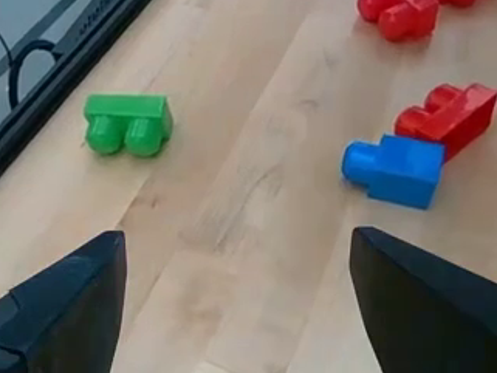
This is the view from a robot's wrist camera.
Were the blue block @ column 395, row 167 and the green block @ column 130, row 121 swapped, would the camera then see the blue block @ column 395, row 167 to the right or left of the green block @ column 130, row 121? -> left
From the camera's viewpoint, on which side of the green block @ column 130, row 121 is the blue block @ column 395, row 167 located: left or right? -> right
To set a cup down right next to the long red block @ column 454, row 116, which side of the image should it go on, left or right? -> right
